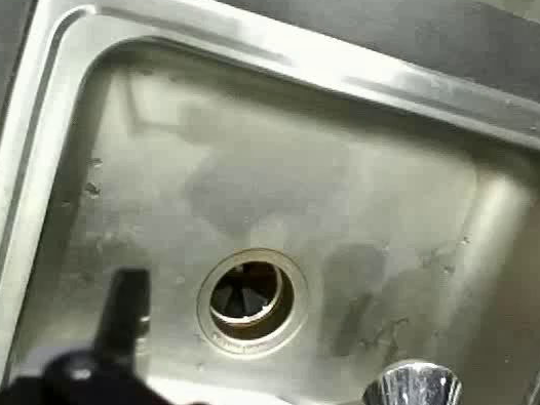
To fit around the round drain at <252, 314>, the fingers should spread 10.5 cm.
The depth of the round drain at <252, 314> is 78.6 cm.
